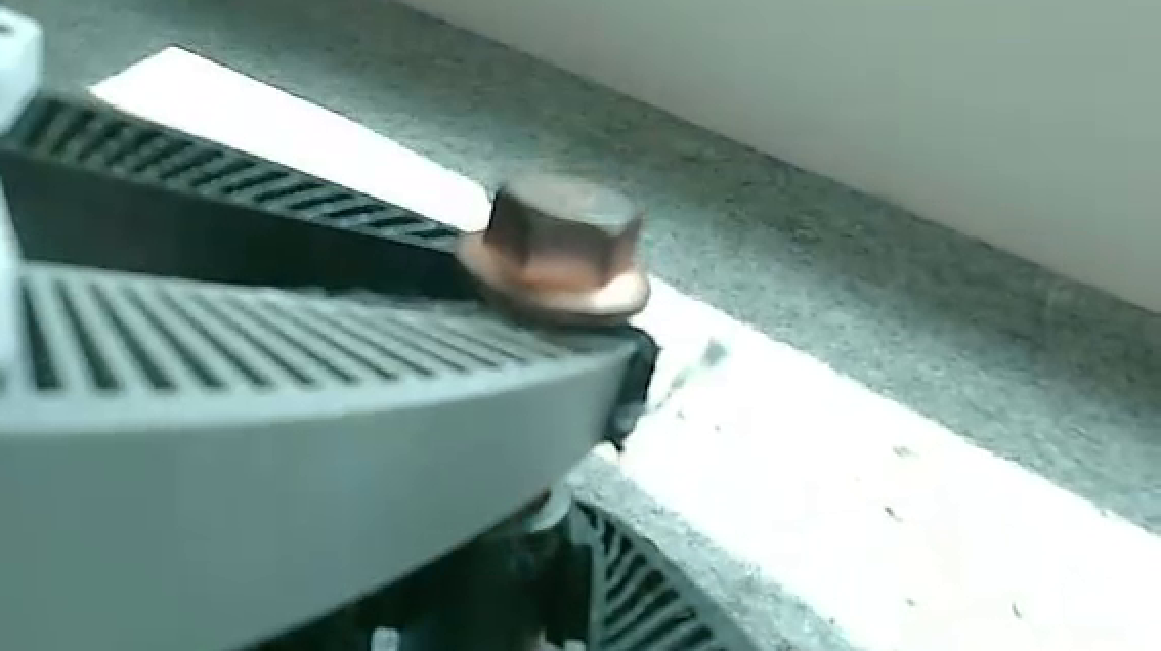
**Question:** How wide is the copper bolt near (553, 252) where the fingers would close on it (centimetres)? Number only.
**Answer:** 1.9

